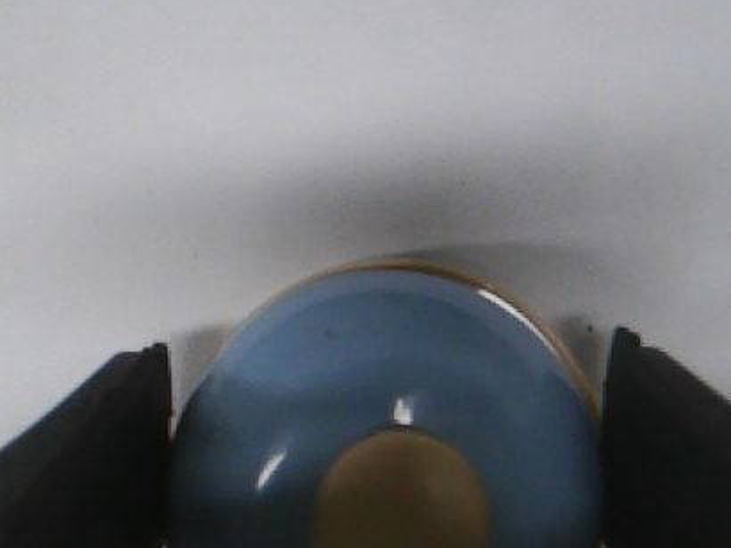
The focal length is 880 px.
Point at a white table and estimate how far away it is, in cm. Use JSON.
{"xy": [386, 54], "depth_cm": 13.9}
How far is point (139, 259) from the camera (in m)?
0.13
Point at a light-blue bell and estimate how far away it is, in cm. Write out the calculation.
Location: (386, 472)
Endpoints: (173, 469), (599, 469)
Apparent span = 599 − 173 = 426 px
True span ≈ 4.9 cm
Distance = focal length × true span / apparent span = 880 × 4.9 / 426 = 10.1 cm
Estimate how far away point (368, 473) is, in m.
0.09
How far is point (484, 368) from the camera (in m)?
0.10
